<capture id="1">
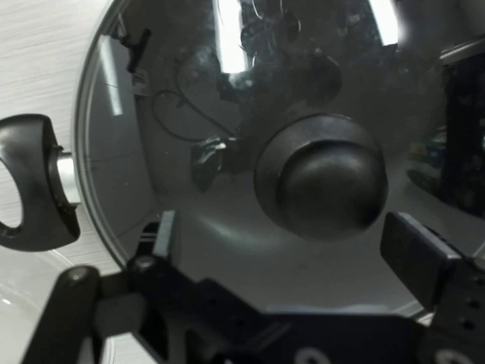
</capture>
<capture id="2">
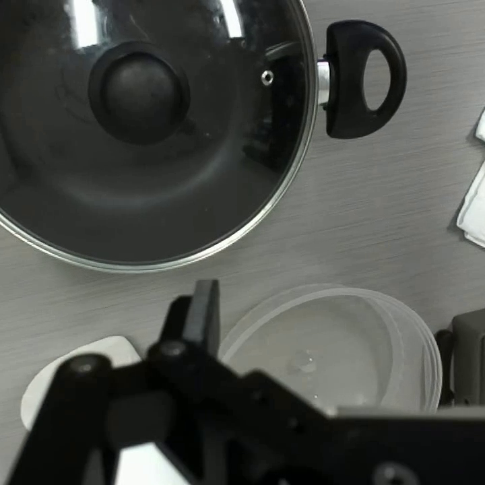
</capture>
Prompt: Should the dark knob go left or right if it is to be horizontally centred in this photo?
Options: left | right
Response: right

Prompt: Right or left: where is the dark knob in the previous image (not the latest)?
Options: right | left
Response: right

